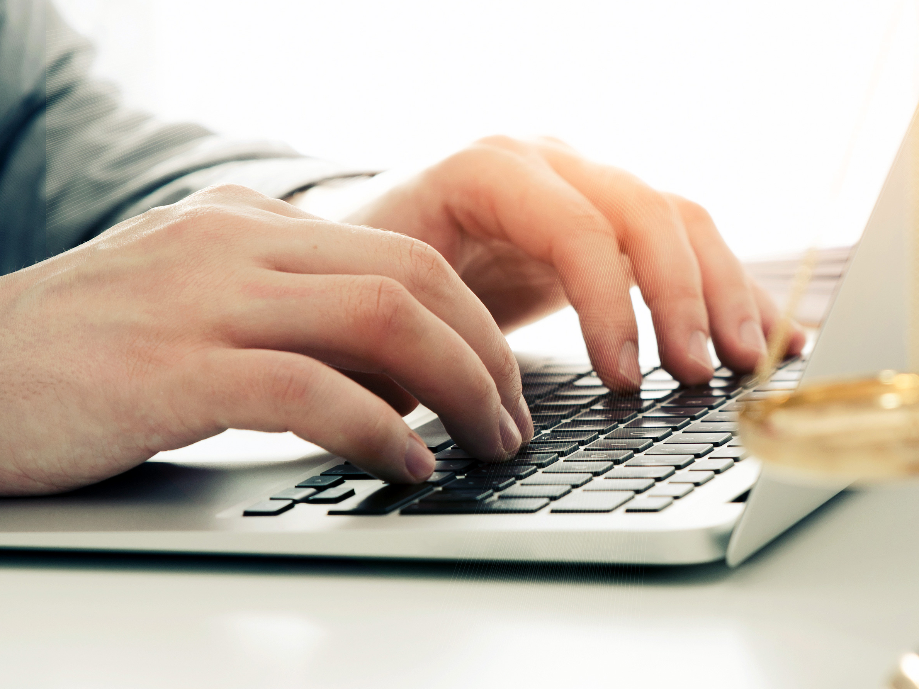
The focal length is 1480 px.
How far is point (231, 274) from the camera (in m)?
0.609
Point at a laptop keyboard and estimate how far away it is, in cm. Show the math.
Position in the image: (565, 455)
Opposite edges: (243, 511), (799, 377)
Size in pixels = sqrt((799 - 243)**2 + (511 - 377)**2) = 572 px
Actual size ~ 23.5 cm
Depth = focal length * actual size / size in pixels = 1480 * 23.5 / 572 = 60.8 cm
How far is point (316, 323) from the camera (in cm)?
59.5
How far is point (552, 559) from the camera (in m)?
0.498
